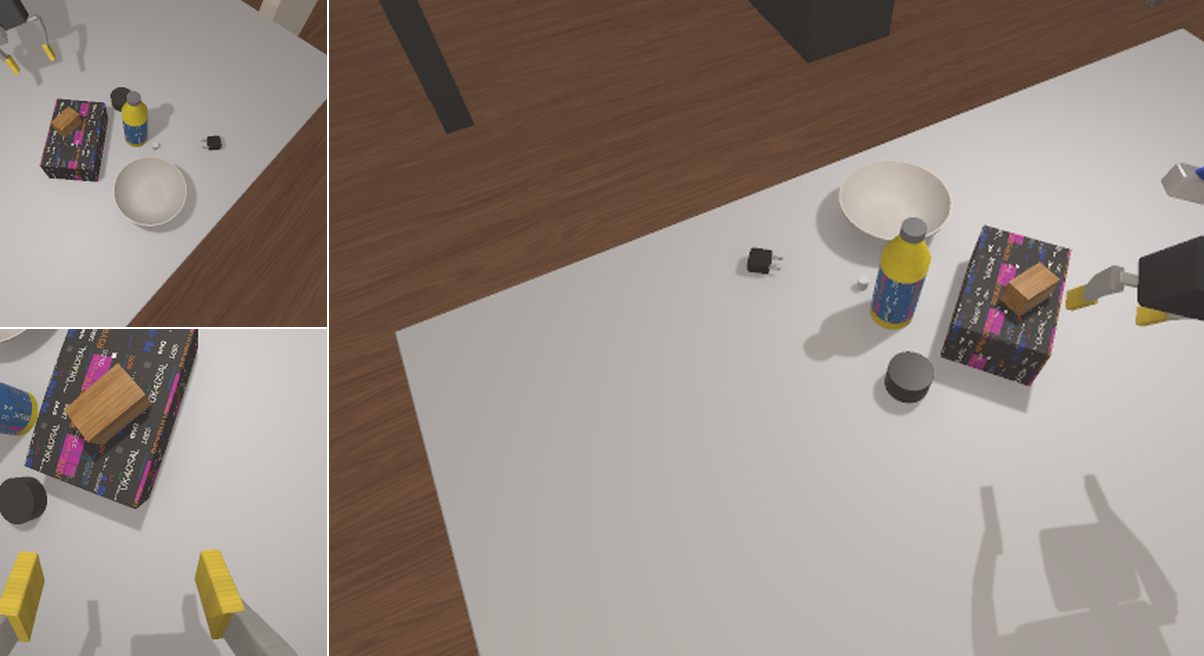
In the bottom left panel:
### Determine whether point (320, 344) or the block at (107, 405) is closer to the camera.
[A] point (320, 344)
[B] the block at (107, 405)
B

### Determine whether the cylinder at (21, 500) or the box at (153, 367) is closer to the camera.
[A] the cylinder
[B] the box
B

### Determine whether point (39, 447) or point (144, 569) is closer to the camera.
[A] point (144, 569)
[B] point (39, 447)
B

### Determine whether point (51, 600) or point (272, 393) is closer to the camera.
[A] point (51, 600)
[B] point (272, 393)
B

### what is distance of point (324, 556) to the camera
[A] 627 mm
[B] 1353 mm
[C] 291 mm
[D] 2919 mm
C

